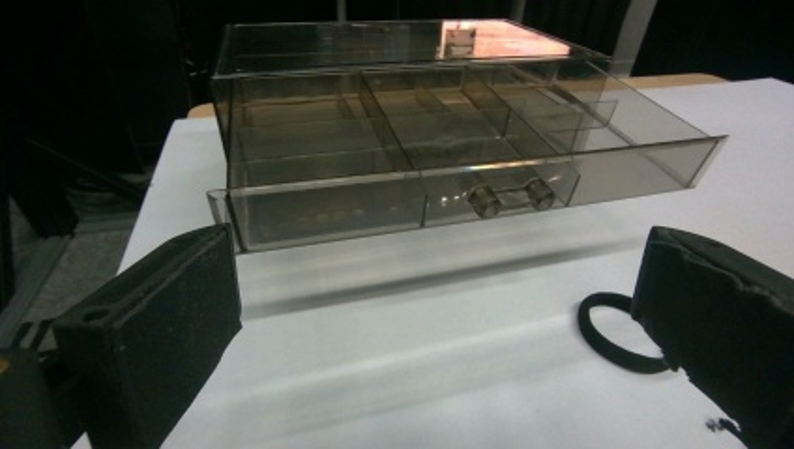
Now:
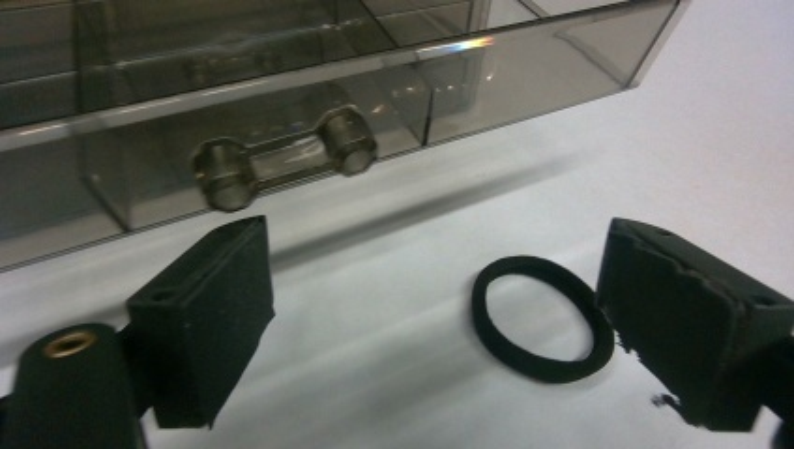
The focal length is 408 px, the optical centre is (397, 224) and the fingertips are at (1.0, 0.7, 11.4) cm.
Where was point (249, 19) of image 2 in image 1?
[451, 131]
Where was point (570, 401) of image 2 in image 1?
[650, 385]
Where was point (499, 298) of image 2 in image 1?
[600, 318]
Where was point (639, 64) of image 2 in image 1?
[694, 174]
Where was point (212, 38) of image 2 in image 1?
[435, 138]
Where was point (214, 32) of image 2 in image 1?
[436, 135]
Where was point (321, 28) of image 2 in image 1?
[494, 138]
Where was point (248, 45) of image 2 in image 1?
[455, 143]
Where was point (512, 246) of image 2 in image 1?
[602, 287]
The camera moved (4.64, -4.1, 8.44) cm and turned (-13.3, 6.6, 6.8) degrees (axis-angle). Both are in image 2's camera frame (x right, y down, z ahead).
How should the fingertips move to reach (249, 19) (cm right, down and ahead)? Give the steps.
Match in image 1: (451, 131)
Lens distortion: small
Corrected for the turn = (451, 131) rotated by (13.3, -6.6, -6.8) degrees = (388, 21)
Shift in x = 388 - 249 = 139 px
Pixels from centre = 388 - 397 = -9 px
Depth = (focal length * move right - pixels from centre * move ahead) / shift = (408 * 4.64 - (-9) * 8.44) / 139 = (1893.12 - (-75.96)) / 139 = 1969.08 / 139 = 14.2 cm
Right of the camera = (x - centre x) * depth / focal length = (249 - 397) * 14.2 / 408 = -5.2 cm
Down from the camera = (y - centre y) * depth / focal length = (19 - 224) * 14.2 / 408 = -7.1 cm
From the fingertips = (right, down, depth) - fingertips = (-5.2, -7.1, 14.2) - (1.0, 0.7, 11.4) = (-6.2, -7.8, 2.8) cm
Would the fingertips close on that exact spot? no
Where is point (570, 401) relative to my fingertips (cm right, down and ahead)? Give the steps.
Match in image 1: (650, 385)
Lens distortion: small
Corrected for the turn = (650, 385) rotated by (13.3, -6.6, -6.8) degrees = (588, 252)
Shift in y = 252 - 401 = -149 px
Pixels from centre = 252 - 224 = 28 px
Depth = (focal length * move down - pixels from centre * move ahead) / shift = (408 * (-4.1) - 28 * 8.44) / (-149) = (-1672.8 - 236.32) / (-149) = -1909.12 / (-149) = 12.8 cm
Right of the camera = (x - centre x) * depth / focal length = (570 - 397) * 12.8 / 408 = 5.4 cm
Down from the camera = (y - centre y) * depth / focal length = (401 - 224) * 12.8 / 408 = 5.6 cm
From the fingertips = (right, down, depth) - fingertips = (5.4, 5.6, 12.8) - (1.0, 0.7, 11.4) = (4.4, 4.9, 1.4) cm
Would the fingertips close on that exact spot? no
